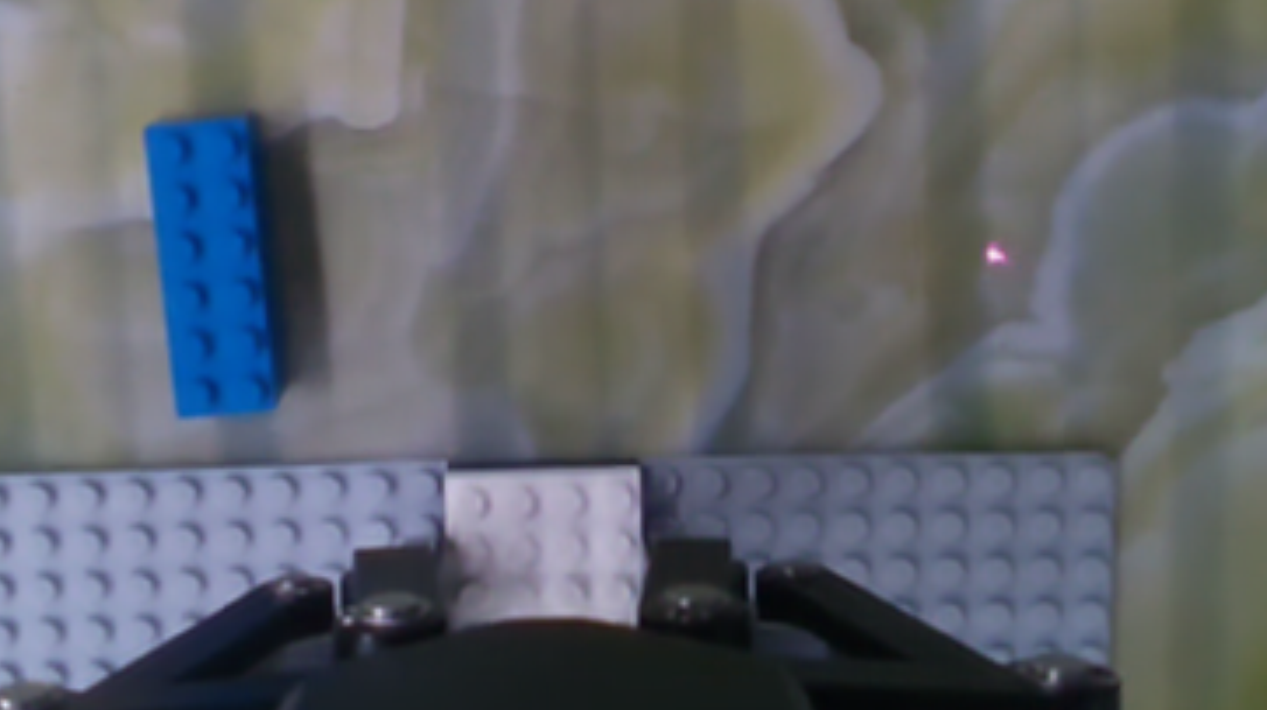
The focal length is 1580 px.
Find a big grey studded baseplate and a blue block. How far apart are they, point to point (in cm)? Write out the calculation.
Big grey studded baseplate: pixel (967, 540), depth ≈ 26.7 cm
Blue block: pixel (204, 166), depth ≈ 24.9 cm
Gap in the image plane ≈ 14.0 cm
Depth gap = 26.7 − 24.9 = 1.8 cm
Total distance = √(gap in the image plane² + depth gap²) = √(14.0² + 1.8²) = 14.1 cm
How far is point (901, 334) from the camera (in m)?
0.265
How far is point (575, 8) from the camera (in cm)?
25.6
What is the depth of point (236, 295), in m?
0.251
